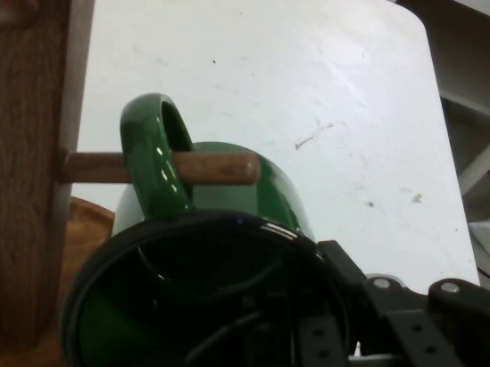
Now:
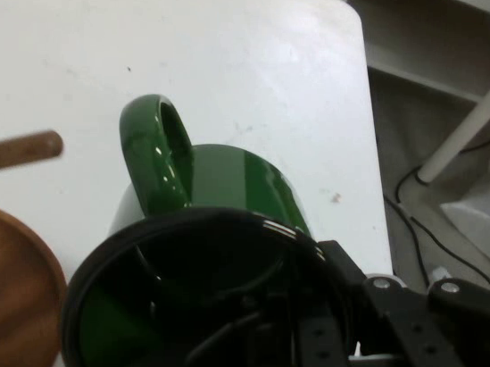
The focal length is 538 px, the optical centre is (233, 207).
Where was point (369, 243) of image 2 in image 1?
[452, 243]
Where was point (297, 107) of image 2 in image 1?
[373, 107]
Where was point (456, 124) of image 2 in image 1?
[481, 144]
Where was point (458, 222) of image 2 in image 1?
[485, 241]
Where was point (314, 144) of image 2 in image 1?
[392, 143]
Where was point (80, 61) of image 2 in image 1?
[167, 50]
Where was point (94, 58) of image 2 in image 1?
[179, 48]
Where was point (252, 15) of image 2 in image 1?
[323, 17]
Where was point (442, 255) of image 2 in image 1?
hidden
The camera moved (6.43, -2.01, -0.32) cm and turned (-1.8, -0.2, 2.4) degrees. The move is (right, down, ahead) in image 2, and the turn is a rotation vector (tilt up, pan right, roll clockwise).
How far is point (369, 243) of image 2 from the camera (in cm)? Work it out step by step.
Same point in image 1: (452, 243)
Lens distortion: small
With the camera's turn undone = (452, 243) rotated by (1.8, 0.2, -2.4) degrees = (455, 217)
Shift in x = 455 − 369 = 86 px
Pixels from centre = 455 − 233 = 222 px
Depth = (focal length × move right − pixels from centre × move ahead) ÷ shift = (538 × 6.43 − 222 × (-0.32)) ÷ 86 = (3459.34 − (-71.04)) ÷ 86 = 3530.38 ÷ 86 = 41.1 cm
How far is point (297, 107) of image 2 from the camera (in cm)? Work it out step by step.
Same point in image 1: (373, 107)
Lens distortion: small
With the camera's turn undone = (373, 107) rotated by (1.8, 0.2, -2.4) degrees = (371, 83)
Shift in x = 371 − 297 = 74 px
Pixels from centre = 371 − 233 = 138 px
Depth = (focal length × move right − pixels from centre × move ahead) ÷ shift = (538 × 6.43 − 138 × (-0.32)) ÷ 74 = (3459.34 − (-44.16)) ÷ 74 = 3503.5 ÷ 74 = 47.3 cm
